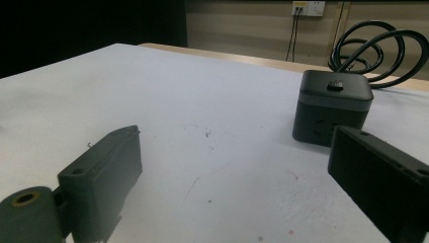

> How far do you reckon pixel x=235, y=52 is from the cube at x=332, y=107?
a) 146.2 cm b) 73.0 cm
a) 146.2 cm
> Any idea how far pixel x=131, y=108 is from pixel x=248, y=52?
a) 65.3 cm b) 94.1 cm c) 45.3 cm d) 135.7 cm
d) 135.7 cm
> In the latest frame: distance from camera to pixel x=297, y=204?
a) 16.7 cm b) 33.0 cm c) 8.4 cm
a) 16.7 cm
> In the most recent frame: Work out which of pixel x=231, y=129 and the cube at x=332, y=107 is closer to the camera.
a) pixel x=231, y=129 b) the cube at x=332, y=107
b) the cube at x=332, y=107
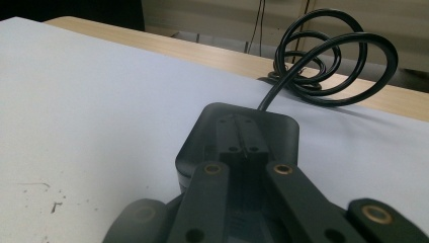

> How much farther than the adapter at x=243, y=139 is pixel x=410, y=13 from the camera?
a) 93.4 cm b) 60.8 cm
a) 93.4 cm
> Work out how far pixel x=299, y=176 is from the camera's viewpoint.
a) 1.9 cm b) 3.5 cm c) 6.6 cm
c) 6.6 cm
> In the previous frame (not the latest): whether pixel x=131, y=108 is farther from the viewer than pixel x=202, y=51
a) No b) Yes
a) No
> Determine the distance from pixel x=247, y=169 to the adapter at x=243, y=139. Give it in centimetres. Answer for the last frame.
1.3 cm.
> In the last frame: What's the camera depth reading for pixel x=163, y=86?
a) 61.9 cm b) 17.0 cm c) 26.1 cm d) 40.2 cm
c) 26.1 cm
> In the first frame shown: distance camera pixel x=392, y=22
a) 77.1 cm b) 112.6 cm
b) 112.6 cm
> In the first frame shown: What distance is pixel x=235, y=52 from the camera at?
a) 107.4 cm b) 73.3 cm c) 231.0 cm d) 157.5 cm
d) 157.5 cm
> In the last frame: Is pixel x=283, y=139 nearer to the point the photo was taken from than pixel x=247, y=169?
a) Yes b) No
b) No
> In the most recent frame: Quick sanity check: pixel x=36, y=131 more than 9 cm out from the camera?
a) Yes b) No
a) Yes
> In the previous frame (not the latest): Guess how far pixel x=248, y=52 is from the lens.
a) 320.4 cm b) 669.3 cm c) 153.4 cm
c) 153.4 cm
